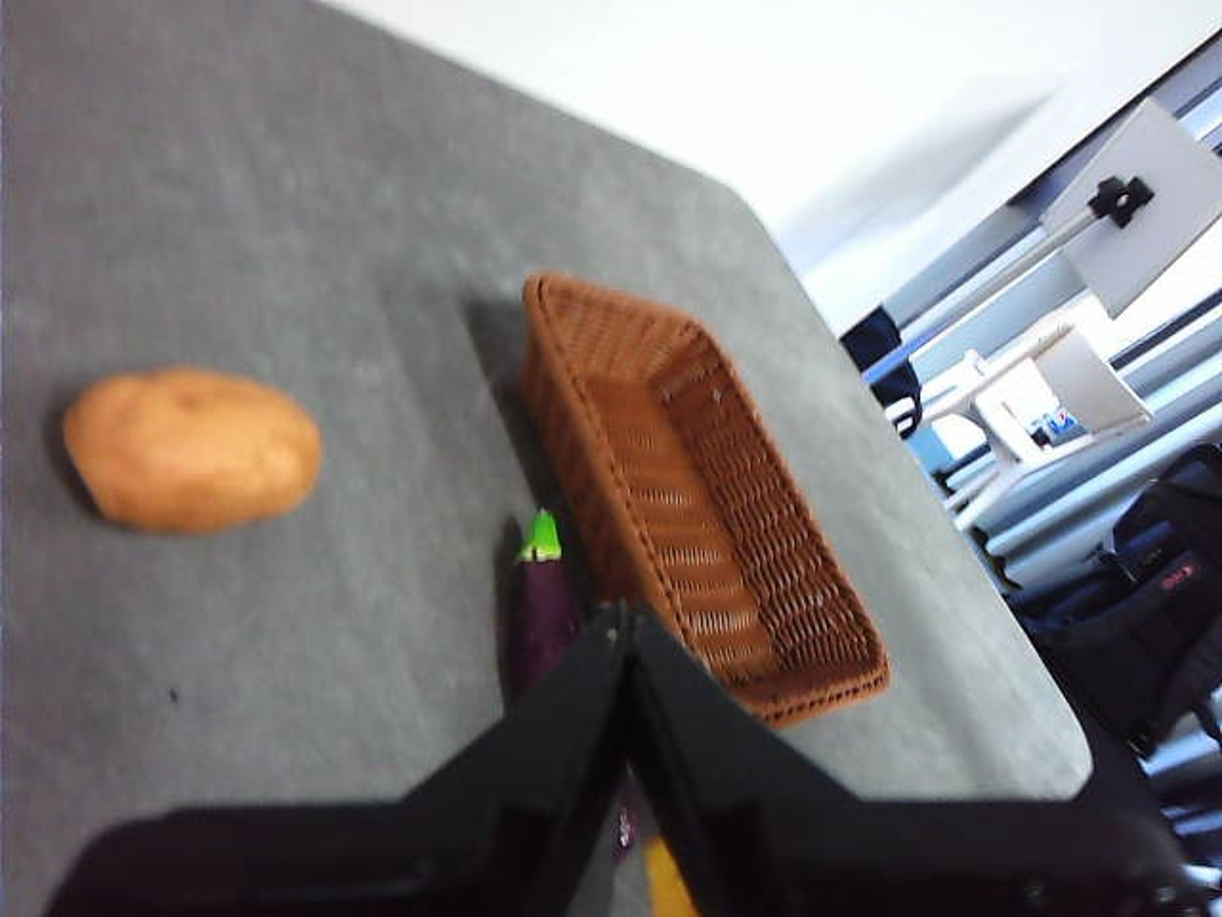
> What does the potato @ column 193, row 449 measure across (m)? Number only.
0.06
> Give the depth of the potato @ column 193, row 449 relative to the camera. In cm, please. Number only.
30
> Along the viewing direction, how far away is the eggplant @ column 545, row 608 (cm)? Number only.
41
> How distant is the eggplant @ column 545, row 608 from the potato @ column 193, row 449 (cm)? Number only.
17
